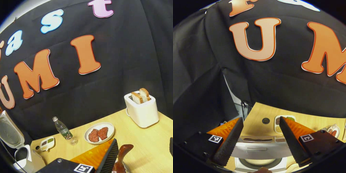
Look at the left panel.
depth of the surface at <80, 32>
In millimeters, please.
726 millimeters
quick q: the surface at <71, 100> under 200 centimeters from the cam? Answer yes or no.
yes
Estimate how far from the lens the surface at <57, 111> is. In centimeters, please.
84.1 centimeters
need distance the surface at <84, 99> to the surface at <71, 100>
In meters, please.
0.098 meters
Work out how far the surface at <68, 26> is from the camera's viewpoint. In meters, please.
0.719 meters
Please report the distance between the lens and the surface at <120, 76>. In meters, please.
0.779 meters
